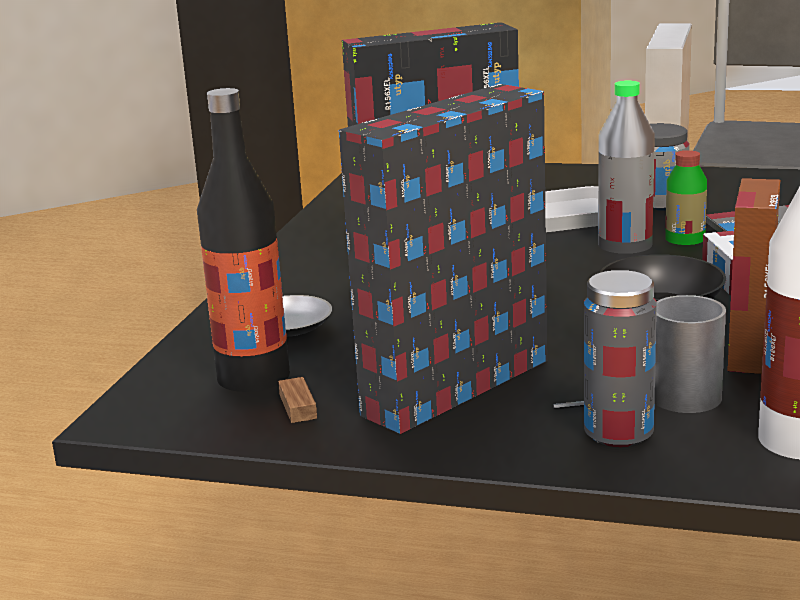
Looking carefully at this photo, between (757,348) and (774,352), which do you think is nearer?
(774,352)

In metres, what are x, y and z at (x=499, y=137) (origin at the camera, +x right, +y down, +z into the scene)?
(0.093, -0.152, 1.194)

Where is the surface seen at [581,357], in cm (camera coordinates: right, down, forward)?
(18.9, 6.0, 133.4)

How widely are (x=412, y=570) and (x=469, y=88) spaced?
1.161 meters

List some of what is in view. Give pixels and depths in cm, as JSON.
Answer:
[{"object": "block", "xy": [297, 400], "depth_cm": 123.9}, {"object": "bottle", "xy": [240, 259], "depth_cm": 124.7}]

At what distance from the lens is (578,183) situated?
1891 millimetres

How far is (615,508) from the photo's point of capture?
108.6cm

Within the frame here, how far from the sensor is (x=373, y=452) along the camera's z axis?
3.838 ft

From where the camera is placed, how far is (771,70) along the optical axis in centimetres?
578.6

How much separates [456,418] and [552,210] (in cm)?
61.9

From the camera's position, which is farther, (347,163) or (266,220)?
(266,220)

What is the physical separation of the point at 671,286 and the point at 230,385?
0.525m

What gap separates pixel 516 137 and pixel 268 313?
0.302 meters

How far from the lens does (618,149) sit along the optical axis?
1561mm

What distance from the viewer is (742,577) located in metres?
2.301

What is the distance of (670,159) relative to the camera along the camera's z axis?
5.651 ft

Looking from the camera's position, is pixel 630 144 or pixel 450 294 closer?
pixel 450 294

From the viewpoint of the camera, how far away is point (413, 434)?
119.8 cm
